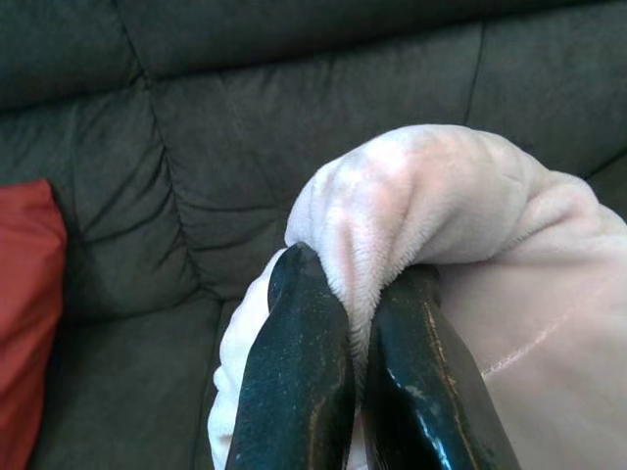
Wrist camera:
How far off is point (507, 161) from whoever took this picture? The distance between the lens and point (507, 161) is 9.4 centimetres.
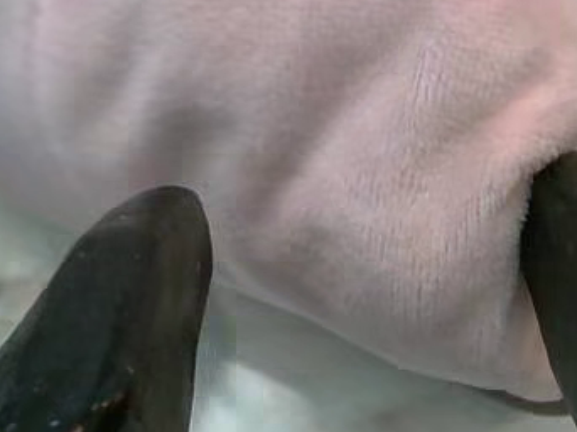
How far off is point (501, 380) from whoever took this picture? The distance between the lens and point (501, 380) is 10.5 centimetres.
